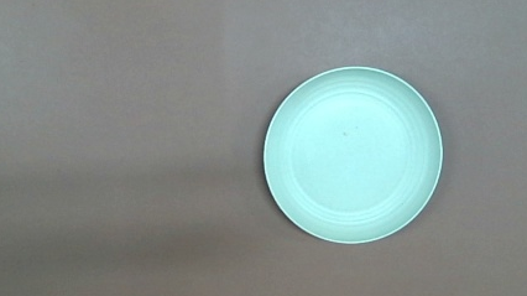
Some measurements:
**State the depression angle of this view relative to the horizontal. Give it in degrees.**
83

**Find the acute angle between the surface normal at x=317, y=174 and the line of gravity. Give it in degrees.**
2

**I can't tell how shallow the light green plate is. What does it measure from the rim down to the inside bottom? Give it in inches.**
0.6

